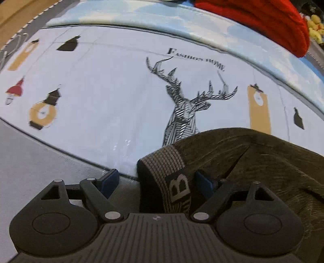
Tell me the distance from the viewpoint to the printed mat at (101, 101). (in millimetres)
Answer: The printed mat at (101, 101) sits about 208 millimetres away.
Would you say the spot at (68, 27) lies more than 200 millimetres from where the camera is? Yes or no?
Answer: yes
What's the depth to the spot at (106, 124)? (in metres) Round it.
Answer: That's 0.20 metres.
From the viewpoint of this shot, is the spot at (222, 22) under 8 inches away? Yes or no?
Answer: no
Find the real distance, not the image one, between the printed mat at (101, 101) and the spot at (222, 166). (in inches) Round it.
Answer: Just about 7 inches.
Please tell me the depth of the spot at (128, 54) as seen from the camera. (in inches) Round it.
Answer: I'd estimate 10 inches.
